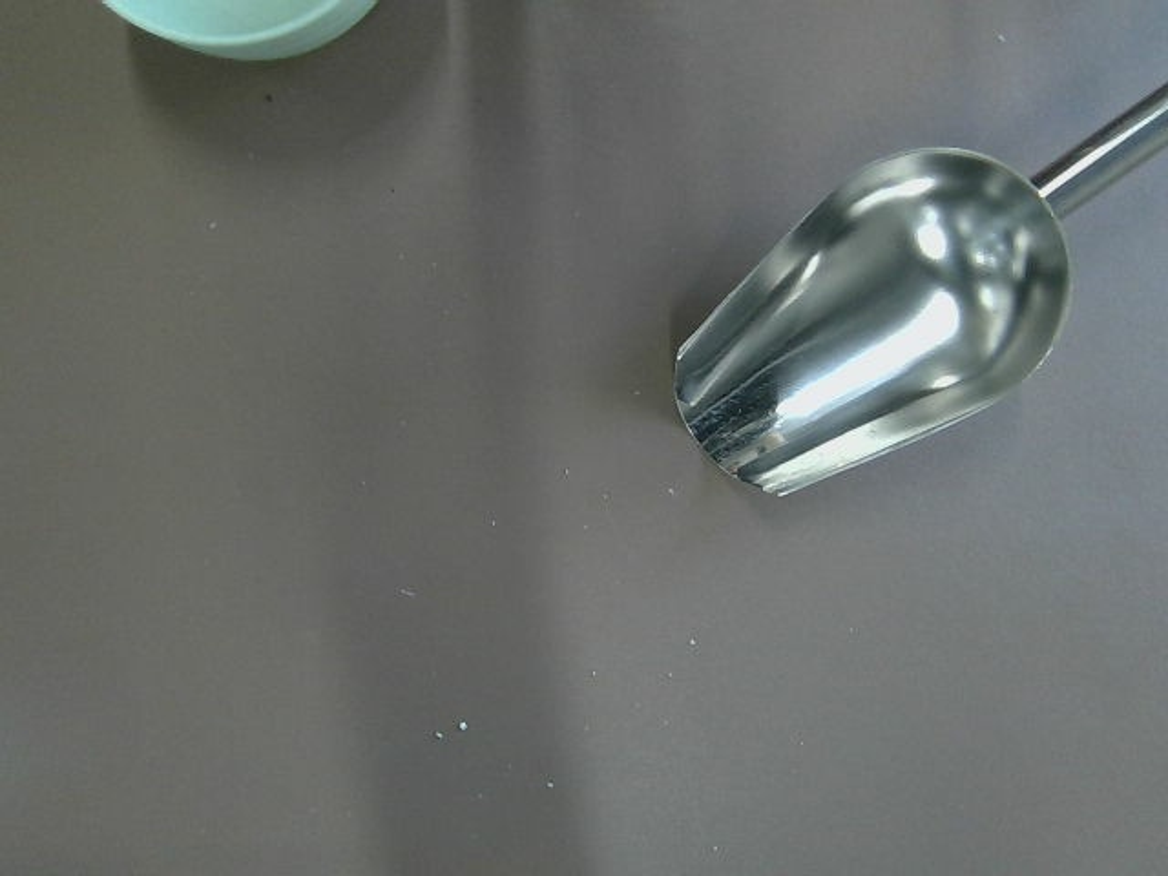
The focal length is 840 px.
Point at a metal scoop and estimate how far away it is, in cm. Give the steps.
Position in the image: (878, 320)
Endpoints: (882, 160), (994, 402)
Apparent size = sqrt((994 - 882)^2 + (402 - 160)^2) = 267 px
True size: about 9.7 cm
Distance = focal length * true size / apparent size = 840 * 9.7 / 267 = 30.5 cm
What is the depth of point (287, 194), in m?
0.35
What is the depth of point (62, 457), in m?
0.36
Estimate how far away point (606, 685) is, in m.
0.35
